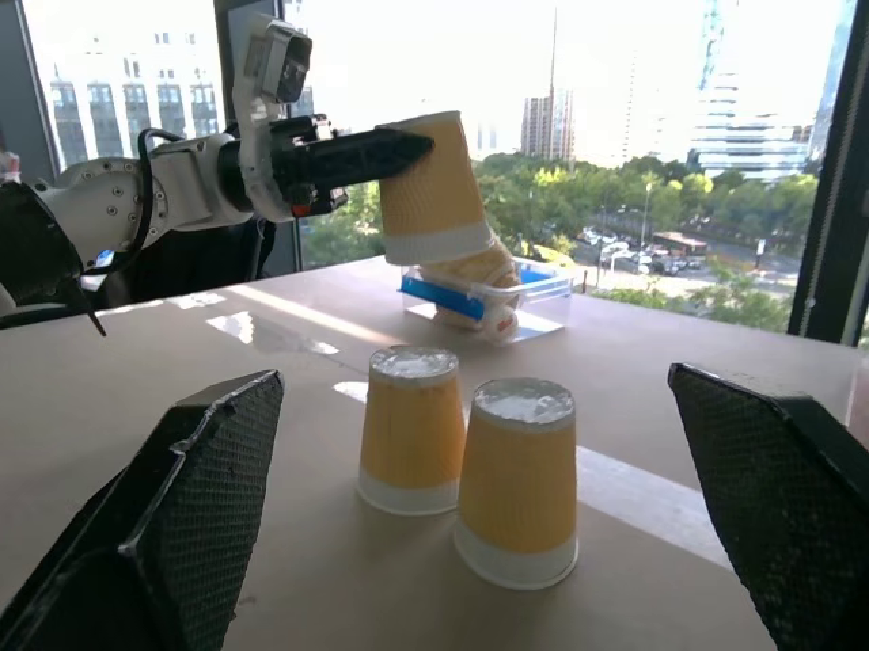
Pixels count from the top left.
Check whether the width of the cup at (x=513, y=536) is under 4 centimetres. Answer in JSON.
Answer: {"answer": false}
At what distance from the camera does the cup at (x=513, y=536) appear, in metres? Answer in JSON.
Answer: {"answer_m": 0.260}
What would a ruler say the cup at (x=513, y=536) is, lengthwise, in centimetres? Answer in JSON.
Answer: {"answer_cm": 10.2}
